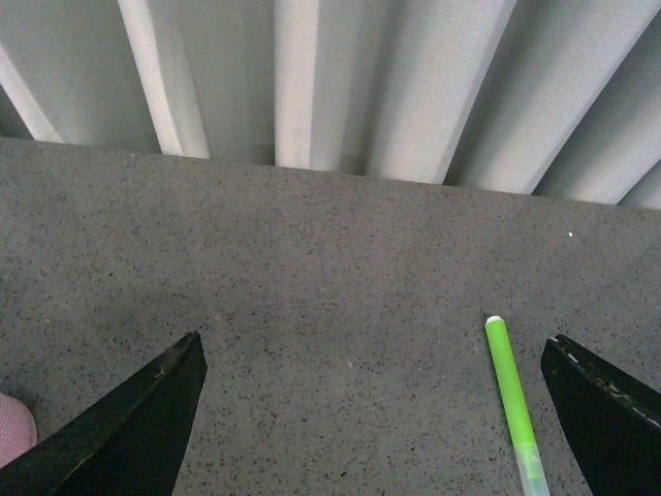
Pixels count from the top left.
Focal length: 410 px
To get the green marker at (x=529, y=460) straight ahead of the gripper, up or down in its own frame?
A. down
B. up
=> A.
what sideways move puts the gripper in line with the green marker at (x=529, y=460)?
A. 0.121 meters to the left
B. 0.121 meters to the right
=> B.
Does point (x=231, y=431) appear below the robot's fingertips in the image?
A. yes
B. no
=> A.
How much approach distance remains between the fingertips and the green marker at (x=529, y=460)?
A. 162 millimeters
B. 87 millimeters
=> B.
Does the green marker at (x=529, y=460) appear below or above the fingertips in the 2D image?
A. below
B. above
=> A.
